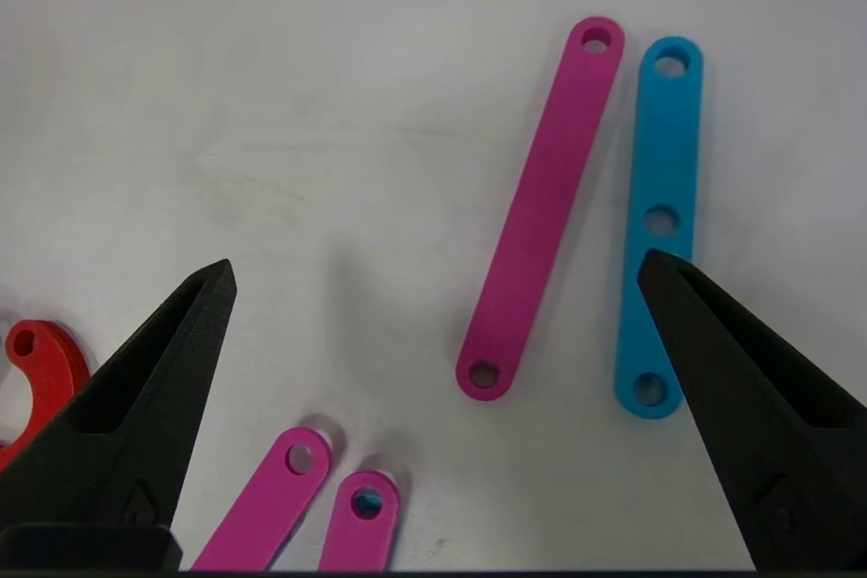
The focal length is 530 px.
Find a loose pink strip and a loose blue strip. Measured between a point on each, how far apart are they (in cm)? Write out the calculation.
Loose pink strip: pixel (542, 205), depth ≈ 16.3 cm
Loose blue strip: pixel (659, 221), depth ≈ 15.9 cm
Offset across the image ≈ 3.5 cm
Depth offset = 16.3 − 15.9 = 0.4 cm
Distance = √(offset across the image² + depth offset²) = √(3.5² + 0.4²) = 3.5 cm
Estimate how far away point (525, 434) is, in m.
0.163
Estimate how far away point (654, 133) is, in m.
0.159
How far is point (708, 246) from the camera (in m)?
0.161
